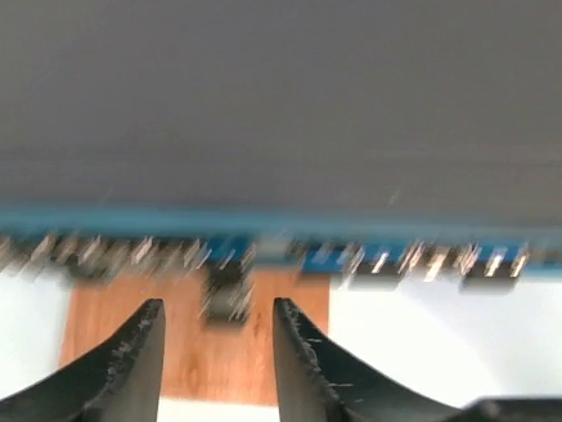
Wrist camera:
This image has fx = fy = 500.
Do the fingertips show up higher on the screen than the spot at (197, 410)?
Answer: Yes.
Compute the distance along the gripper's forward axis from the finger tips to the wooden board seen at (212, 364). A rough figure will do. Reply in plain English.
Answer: That'd be 10 centimeters.
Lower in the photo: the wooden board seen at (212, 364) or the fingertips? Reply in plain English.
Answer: The wooden board seen at (212, 364) is lower in the photo.
